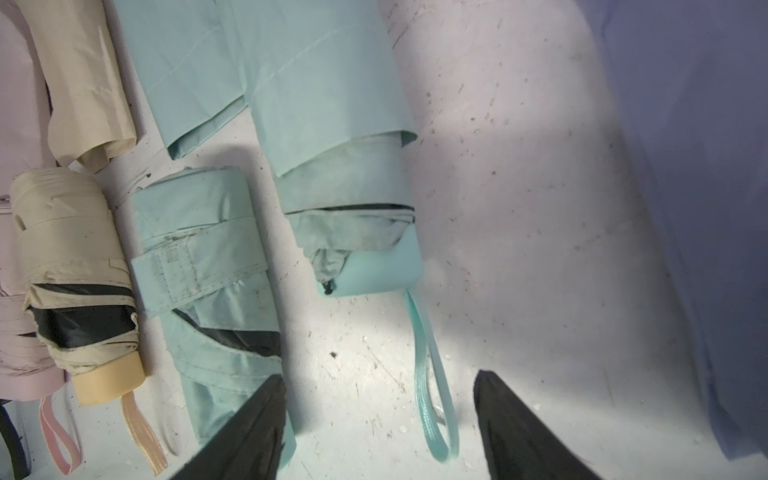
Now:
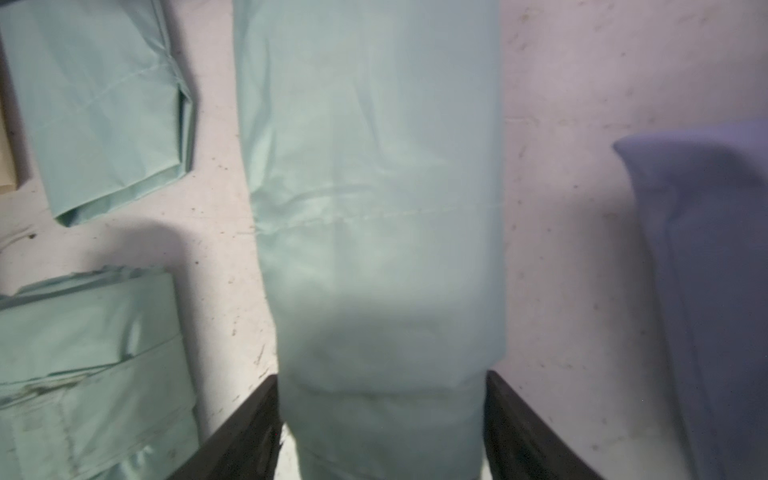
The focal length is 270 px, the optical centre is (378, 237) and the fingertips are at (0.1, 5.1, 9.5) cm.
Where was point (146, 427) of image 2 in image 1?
[239, 268]
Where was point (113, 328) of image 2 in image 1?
[213, 200]
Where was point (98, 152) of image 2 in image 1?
[191, 95]
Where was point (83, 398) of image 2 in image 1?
[200, 243]
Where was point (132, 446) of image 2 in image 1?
[231, 278]
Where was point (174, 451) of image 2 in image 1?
[257, 290]
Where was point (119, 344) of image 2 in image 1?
[217, 210]
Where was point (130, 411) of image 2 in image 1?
[228, 255]
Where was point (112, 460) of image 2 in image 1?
[220, 284]
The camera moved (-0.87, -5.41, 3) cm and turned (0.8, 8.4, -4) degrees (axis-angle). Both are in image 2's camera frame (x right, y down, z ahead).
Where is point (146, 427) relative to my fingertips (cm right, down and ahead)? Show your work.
Same point in image 1: (239, 268)
Lens distortion: small
Without the rotation = (239, 268) rotated by (-0.8, -8.4, 4) degrees = (182, 263)
Disparity in y = 263 - 427 = -164 px
Pixels from centre = 263 - 237 = 26 px
Depth = (focal length × move down - pixels from centre × move ahead) / disparity = (270 × (-5.41) - 26 × 3) / (-164) = (-1460.7 - 78) / (-164) = -1538.7 / (-164) = 9.4 cm
Right of the camera ≈ -8.1 cm
Down from the camera ≈ 6.2 cm
Offset = (right, down, depth) - fingertips = (-8.1, 6.2, 9.4) - (0.1, 5.1, 9.5) = (-8.2, 1.1, -0.1) cm
Between the fingers? no
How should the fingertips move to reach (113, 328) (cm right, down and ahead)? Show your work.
Same point in image 1: (213, 200)
Lens distortion: small
Without the rotation = (213, 200) rotated by (-0.8, -8.4, 4) degrees = (157, 186)
Disparity in y = 186 - 328 = -142 px
Pixels from centre = 186 - 237 = -51 px
Depth = (focal length × move down - pixels from centre × move ahead) / disparity = (270 × (-5.41) - (-51) × 3) / (-142) = (-1460.7 - (-153)) / (-142) = -1307.7 / (-142) = 9.2 cm
Right of the camera ≈ -9.1 cm
Down from the camera ≈ 2.9 cm
Offset = (right, down, depth) - fingertips = (-9.1, 2.9, 9.2) - (0.1, 5.1, 9.5) = (-9.2, -2.2, -0.3) cm
Between the fingers? no
